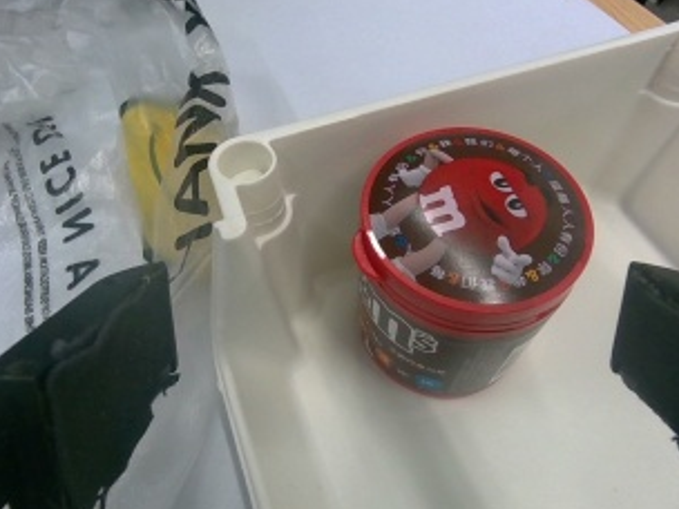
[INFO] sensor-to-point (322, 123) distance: 145 mm
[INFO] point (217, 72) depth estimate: 211 mm
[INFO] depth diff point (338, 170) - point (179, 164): -39 mm
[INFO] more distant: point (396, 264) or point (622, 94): Point (622, 94)
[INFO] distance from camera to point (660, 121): 193 mm
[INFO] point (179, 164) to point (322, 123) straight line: 81 mm
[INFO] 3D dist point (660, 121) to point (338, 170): 137 mm
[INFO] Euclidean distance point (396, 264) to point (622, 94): 130 mm
